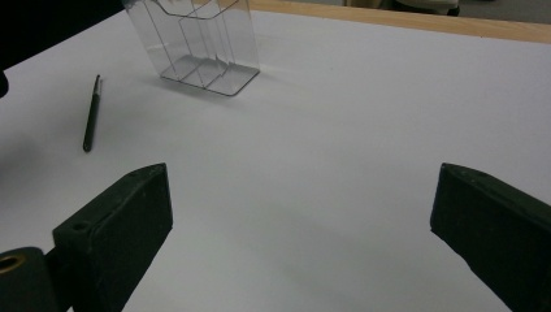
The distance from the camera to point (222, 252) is 0.192 metres.
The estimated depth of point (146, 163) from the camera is 0.260 metres.
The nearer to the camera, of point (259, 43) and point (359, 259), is point (359, 259).
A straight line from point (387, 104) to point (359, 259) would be 0.157 metres long.
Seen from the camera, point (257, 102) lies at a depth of 0.300 metres.
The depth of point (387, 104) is 0.270 metres.
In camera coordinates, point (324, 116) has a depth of 0.271 metres.
